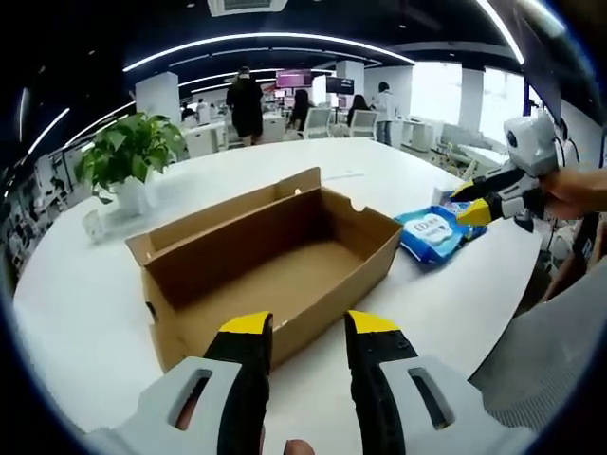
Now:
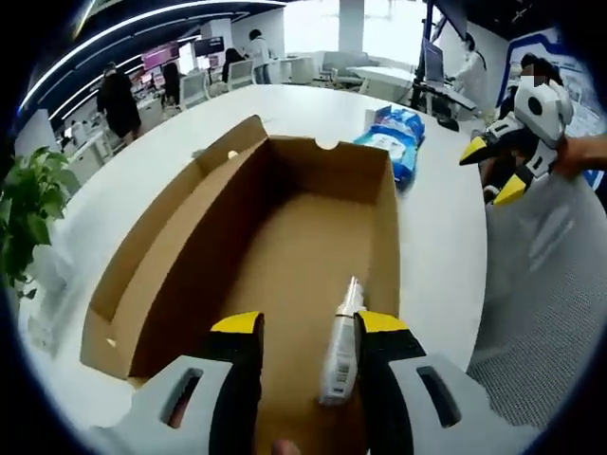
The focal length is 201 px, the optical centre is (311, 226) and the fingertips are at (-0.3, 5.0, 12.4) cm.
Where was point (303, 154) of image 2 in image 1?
[342, 209]
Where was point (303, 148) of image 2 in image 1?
[341, 204]
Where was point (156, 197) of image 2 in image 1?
[235, 197]
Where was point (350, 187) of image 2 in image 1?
[369, 249]
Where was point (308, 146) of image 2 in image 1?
[345, 204]
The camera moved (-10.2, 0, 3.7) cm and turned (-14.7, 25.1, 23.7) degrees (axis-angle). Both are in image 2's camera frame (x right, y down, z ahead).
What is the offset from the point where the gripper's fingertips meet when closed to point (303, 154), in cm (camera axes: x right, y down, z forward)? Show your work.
Same point in image 1: (342, 209)
Lens distortion: small
Without the rotation = (342, 209) rotated by (14.7, -25.1, -23.7) degrees = (231, 161)
Disparity in x = 231 - 303 = -72 px
Pixels from centre = 231 - 311 = -80 px
Depth = (focal length * move right - pixels from centre * move ahead) / disparity = (201 * (-10.2) - (-80) * 3.7) / (-72) = (-2050.2 - (-296)) / (-72) = -1754.2 / (-72) = 24.4 cm
Right of the camera ≈ -0.9 cm
Down from the camera ≈ -9.1 cm
From the fingertips = (right, down, depth) - fingertips = (-0.9, -9.1, 24.4) - (-0.3, 5.0, 12.4) = (-0.6, -14.1, 12.0) cm
Between the fingers? no
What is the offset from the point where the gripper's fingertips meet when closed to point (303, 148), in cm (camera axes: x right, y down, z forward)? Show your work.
Same point in image 1: (341, 204)
Lens distortion: small
Without the rotation = (341, 204) rotated by (14.7, -25.1, -23.7) degrees = (227, 155)
Disparity in x = 227 - 303 = -76 px
Pixels from centre = 227 - 311 = -84 px
Depth = (focal length * move right - pixels from centre * move ahead) / disparity = (201 * (-10.2) - (-84) * 3.7) / (-76) = (-2050.2 - (-310.8)) / (-76) = -1739.4 / (-76) = 22.9 cm
Right of the camera ≈ -1.0 cm
Down from the camera ≈ -9.3 cm
From the fingertips = (right, down, depth) - fingertips = (-1.0, -9.3, 22.9) - (-0.3, 5.0, 12.4) = (-0.7, -14.3, 10.5) cm
Between the fingers? no
